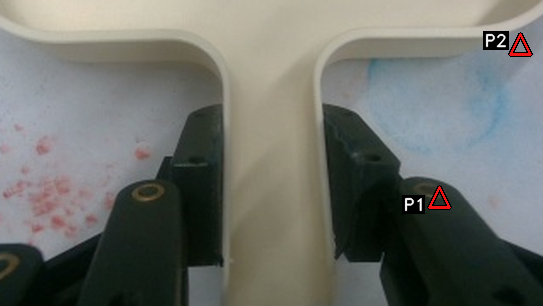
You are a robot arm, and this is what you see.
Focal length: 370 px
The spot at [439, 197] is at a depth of 7.0cm.
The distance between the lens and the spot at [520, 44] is 12.8cm.
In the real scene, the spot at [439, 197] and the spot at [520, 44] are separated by 8.9cm, point to point.
